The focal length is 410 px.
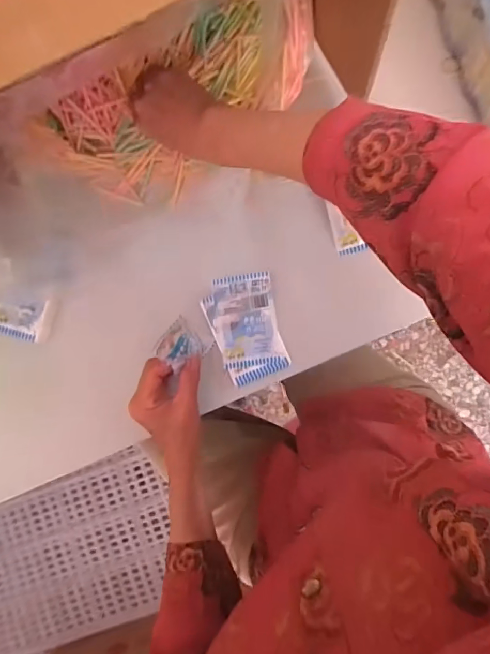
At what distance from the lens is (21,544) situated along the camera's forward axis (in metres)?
0.812

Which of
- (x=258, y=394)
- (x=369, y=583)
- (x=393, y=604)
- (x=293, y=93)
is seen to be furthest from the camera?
(x=258, y=394)

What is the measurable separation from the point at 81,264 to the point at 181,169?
161 millimetres

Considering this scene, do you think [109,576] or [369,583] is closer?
[369,583]

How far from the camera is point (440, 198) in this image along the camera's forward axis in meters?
0.248

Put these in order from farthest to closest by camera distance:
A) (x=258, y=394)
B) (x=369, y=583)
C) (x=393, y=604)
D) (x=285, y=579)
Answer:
(x=258, y=394) → (x=285, y=579) → (x=369, y=583) → (x=393, y=604)

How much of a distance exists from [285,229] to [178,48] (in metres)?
0.231

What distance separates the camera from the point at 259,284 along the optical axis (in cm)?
46.5

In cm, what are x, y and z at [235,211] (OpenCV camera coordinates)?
(-1.1, -13.5, 47.8)

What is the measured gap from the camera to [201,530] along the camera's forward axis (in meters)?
0.426

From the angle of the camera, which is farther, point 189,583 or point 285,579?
point 189,583

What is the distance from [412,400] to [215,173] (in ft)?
1.199

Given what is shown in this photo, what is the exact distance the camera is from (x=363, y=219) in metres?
0.297

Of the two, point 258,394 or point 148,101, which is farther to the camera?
point 258,394

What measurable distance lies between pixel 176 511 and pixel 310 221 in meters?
0.339

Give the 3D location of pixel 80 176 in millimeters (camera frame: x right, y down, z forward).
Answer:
(-186, -170, 464)

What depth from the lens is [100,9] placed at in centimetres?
24.7

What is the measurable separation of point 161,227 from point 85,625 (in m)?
0.793

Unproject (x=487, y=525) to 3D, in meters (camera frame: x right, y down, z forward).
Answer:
(0.108, 0.089, 0.183)

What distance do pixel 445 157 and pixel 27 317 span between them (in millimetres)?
439

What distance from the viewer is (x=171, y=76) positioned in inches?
15.33

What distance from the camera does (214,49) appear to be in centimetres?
44.1

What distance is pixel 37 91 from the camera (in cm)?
34.1
